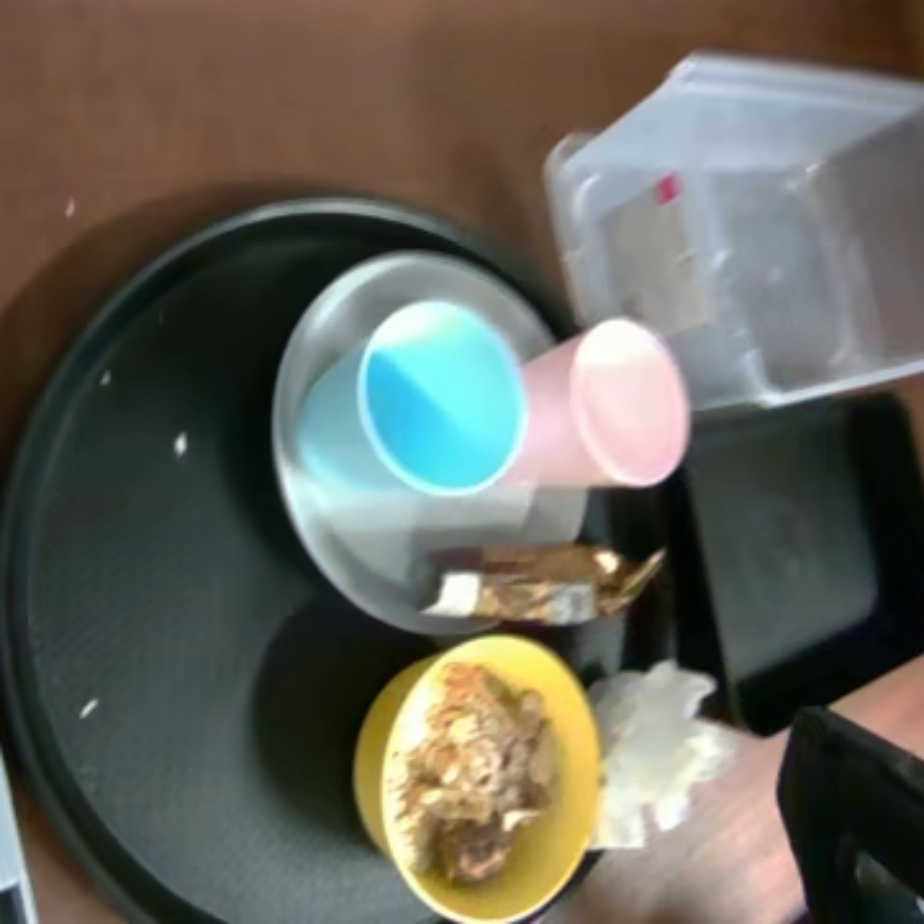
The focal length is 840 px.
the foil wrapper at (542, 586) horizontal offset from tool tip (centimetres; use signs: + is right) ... +8.2
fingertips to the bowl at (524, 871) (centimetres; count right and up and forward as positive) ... (+6.7, -25.7, +18.4)
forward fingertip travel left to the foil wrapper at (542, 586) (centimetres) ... 27.1
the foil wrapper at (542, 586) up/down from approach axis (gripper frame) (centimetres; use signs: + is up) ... -16.3
